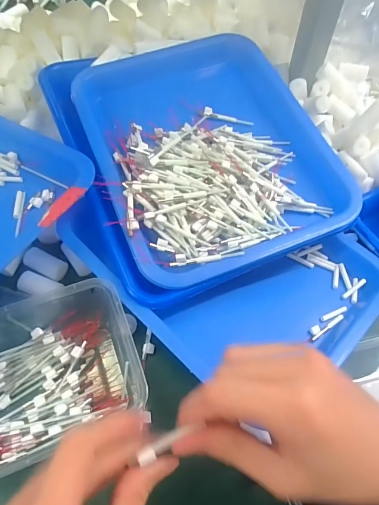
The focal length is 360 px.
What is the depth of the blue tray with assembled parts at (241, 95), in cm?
38.3
